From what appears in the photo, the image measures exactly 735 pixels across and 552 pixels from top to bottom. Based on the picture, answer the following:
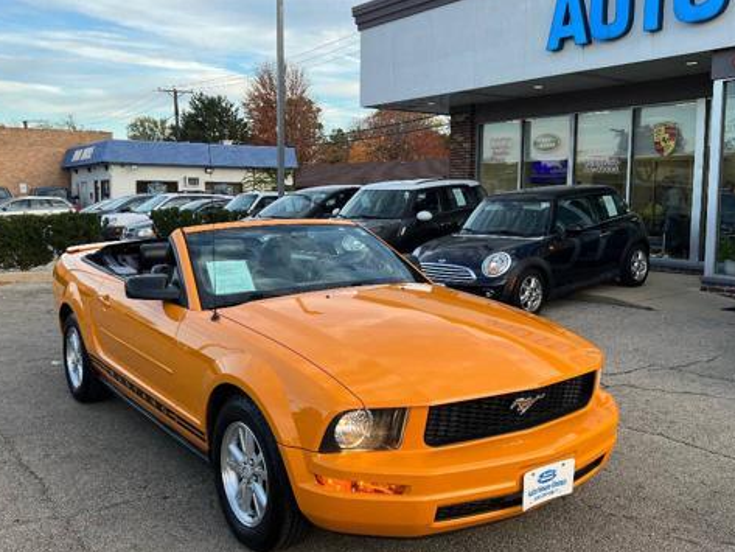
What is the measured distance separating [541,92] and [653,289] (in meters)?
5.77

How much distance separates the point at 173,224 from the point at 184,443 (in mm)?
14247

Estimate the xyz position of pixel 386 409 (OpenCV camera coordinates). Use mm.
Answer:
(73, 526, 2871)

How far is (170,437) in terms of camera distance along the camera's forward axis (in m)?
4.46

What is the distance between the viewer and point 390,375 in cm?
300

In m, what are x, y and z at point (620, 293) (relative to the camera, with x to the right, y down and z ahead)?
(3.65, 0.24, 10.54)

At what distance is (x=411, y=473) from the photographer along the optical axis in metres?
2.78

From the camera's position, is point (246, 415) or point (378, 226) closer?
point (246, 415)

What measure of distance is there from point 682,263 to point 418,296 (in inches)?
410

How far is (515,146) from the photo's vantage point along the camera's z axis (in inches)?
643

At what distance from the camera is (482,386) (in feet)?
9.82

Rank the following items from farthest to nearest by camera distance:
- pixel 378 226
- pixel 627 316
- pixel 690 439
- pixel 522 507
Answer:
pixel 378 226
pixel 627 316
pixel 690 439
pixel 522 507

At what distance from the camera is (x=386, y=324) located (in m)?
3.55

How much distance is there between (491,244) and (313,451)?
6.57 meters

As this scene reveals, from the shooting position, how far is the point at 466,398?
9.56 ft

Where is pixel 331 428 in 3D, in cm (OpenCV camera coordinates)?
(-14, 60, 286)

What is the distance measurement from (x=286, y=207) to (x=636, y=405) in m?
9.71

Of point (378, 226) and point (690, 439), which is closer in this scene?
point (690, 439)

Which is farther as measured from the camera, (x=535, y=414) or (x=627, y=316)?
(x=627, y=316)

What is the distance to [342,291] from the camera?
419 cm

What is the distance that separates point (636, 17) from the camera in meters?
11.6

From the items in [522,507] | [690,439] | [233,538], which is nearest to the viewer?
[522,507]

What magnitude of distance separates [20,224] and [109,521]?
40.2ft
